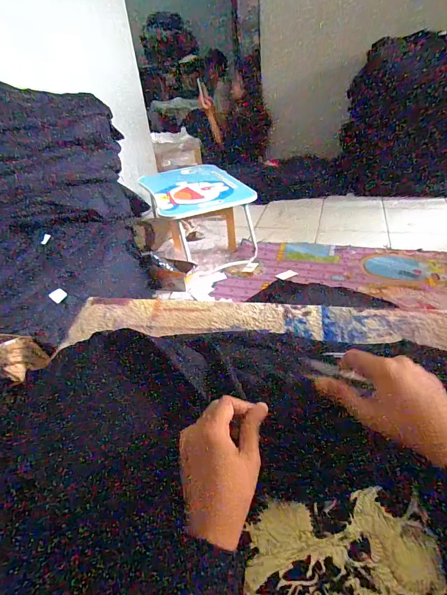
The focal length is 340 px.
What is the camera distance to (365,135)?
5.784ft

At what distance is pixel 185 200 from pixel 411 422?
113.1cm

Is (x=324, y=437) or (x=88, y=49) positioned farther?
(x=88, y=49)

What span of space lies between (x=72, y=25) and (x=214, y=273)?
1105 mm

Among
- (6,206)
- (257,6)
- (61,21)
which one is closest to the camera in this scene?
(6,206)

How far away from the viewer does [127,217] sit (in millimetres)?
1106

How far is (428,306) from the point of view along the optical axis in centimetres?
109.2

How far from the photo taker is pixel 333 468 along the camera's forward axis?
34.6cm

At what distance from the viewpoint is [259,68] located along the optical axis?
2014 mm

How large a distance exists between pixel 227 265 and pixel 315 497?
1.079 m

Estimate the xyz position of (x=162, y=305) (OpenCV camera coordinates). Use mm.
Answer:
(-103, 14, 580)

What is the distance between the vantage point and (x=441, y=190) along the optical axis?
162.6 cm

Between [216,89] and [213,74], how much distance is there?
0.079 meters

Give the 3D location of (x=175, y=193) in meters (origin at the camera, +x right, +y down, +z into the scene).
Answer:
(-0.189, -0.411, 1.349)

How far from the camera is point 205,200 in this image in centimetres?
125.3

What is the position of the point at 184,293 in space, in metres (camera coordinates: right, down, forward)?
(-0.142, -0.013, 1.254)

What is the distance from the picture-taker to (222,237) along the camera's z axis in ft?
5.265

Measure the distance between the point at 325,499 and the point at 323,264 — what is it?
108.0 cm

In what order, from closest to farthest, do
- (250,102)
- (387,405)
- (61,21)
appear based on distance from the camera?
(387,405), (61,21), (250,102)

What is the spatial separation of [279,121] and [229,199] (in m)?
1.126

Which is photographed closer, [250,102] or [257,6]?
[257,6]

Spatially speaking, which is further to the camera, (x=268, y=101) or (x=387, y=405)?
(x=268, y=101)

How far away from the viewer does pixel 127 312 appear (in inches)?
22.74
